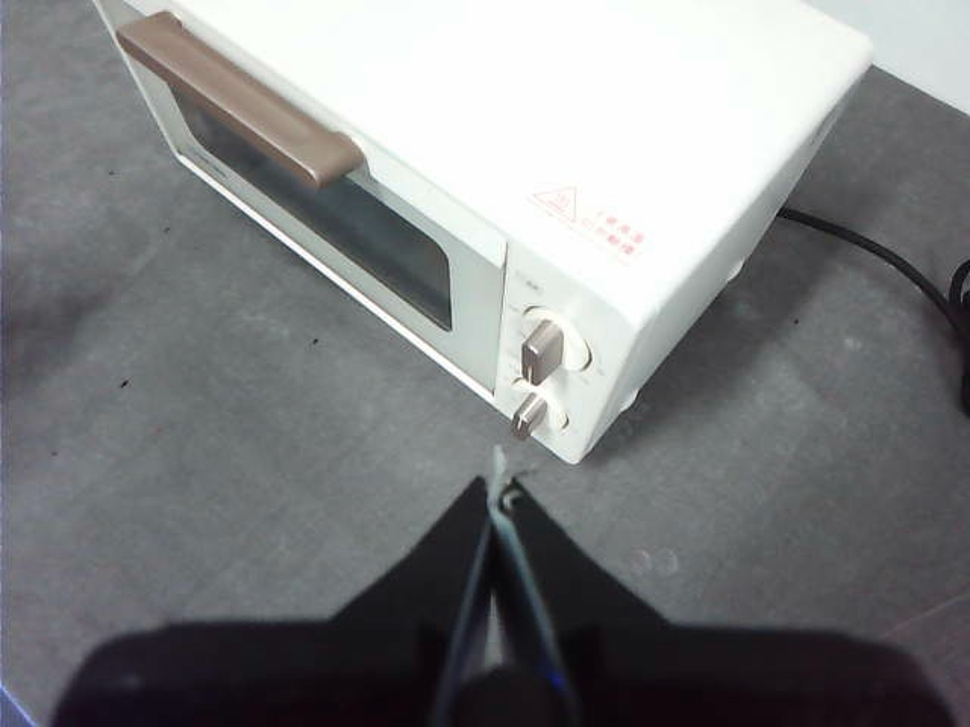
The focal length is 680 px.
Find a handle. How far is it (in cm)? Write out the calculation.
Pixel: (235, 99)
Edges: (222, 122), (254, 79)
Size in pixels = sqrt((254 - 222)^2 + (122 - 79)^2) = 54 px
Actual size: about 2.4 cm
Depth = focal length * actual size / size in pixels = 680 * 2.4 / 54 = 30.2 cm
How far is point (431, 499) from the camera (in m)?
0.420
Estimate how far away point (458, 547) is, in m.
0.098
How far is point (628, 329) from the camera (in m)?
0.257
